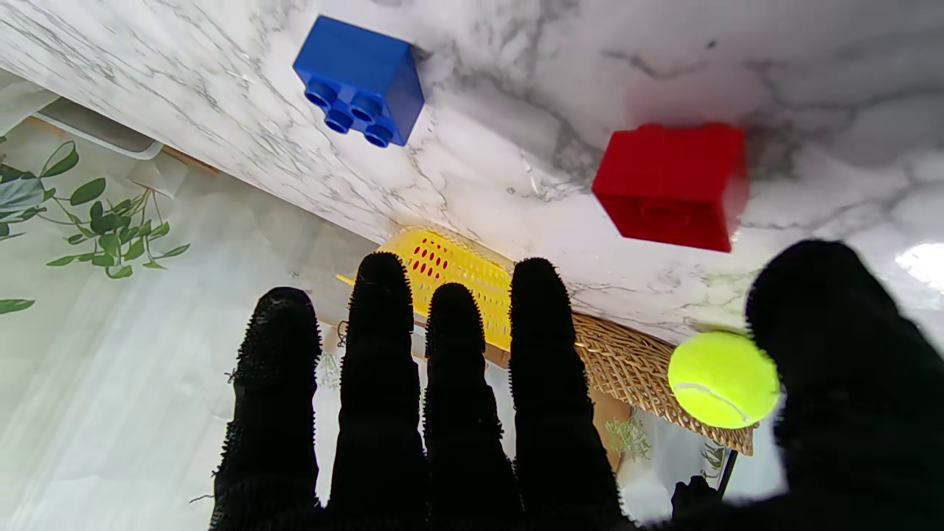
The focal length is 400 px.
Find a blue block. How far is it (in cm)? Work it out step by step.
Pixel: (355, 67)
Opposite edges: (341, 132), (376, 33)
Apparent span = sqrt((376 - 341)^2 + (132 - 33)^2) = 105 px
Real span ≈ 3.4 cm
Depth = focal length * real span / apparent span = 400 * 3.4 / 105 = 13.0 cm
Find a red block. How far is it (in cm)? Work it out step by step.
Pixel: (670, 183)
Opposite edges: (599, 169), (748, 191)
Apparent span = sqrt((748 - 599)^2 + (191 - 169)^2) = 151 px
Real span ≈ 3.9 cm
Depth = focal length * real span / apparent span = 400 * 3.9 / 151 = 10.3 cm
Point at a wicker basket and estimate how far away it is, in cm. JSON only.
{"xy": [624, 355], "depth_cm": 41.2}
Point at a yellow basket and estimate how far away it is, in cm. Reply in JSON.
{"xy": [444, 260], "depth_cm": 34.4}
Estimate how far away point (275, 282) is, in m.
0.747
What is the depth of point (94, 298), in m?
0.628
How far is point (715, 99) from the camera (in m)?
0.095
